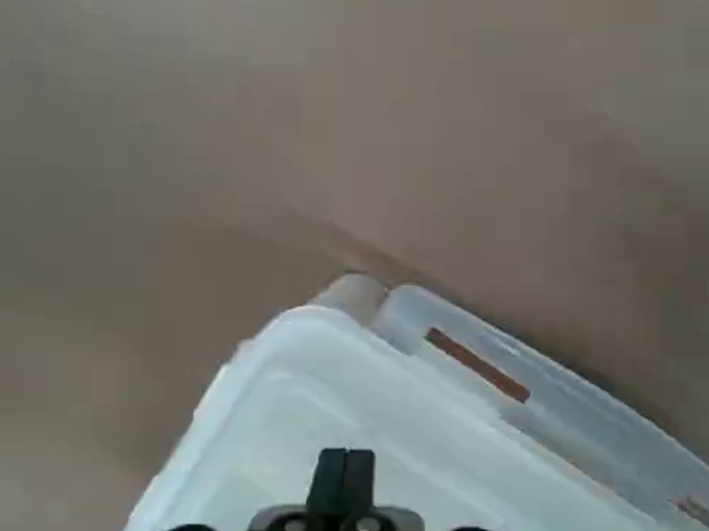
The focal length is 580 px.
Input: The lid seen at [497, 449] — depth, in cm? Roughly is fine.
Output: 17 cm from the camera.
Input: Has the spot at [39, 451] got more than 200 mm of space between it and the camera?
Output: Yes
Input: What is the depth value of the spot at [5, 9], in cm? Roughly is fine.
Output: I'd estimate 29 cm.
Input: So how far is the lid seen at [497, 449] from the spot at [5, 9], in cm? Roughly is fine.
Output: Roughly 30 cm in a straight line.
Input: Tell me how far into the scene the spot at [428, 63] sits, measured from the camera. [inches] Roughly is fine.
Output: 10 in from the camera.
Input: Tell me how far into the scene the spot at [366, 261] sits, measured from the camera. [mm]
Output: I'd estimate 287 mm.
